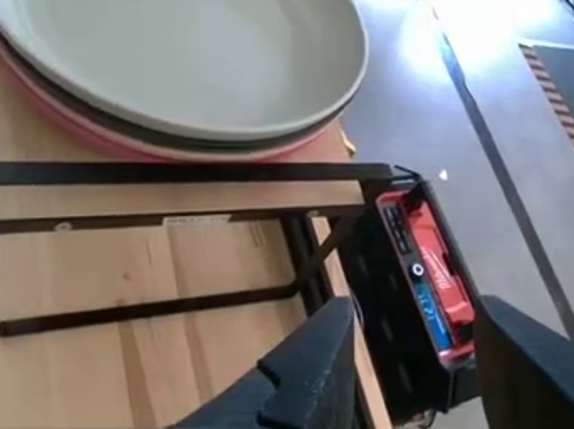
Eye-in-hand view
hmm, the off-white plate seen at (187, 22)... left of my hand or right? left
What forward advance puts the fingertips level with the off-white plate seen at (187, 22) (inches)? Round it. 9 in
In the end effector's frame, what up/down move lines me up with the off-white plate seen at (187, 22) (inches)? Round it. up: 2 in
